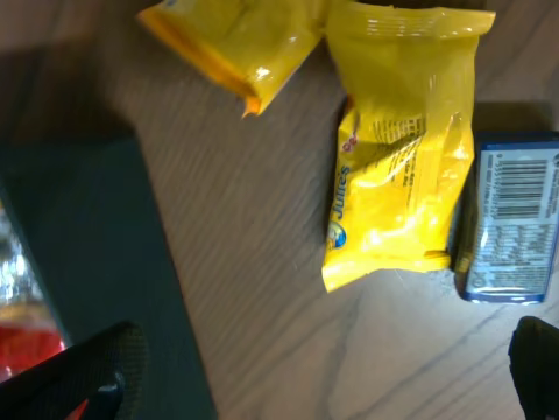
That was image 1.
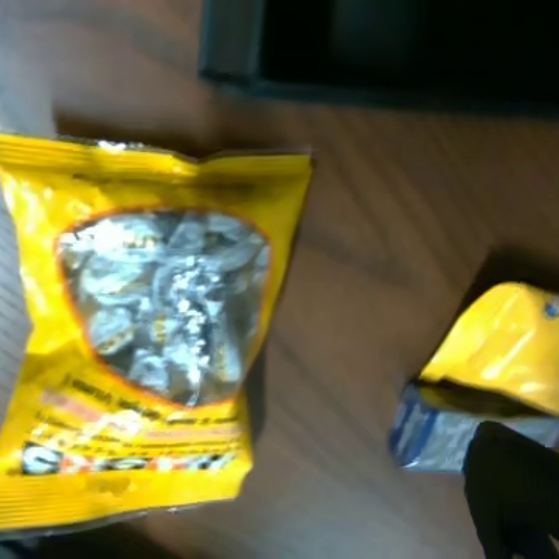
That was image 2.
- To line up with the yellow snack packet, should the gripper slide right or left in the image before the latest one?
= right
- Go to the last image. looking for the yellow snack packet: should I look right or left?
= left
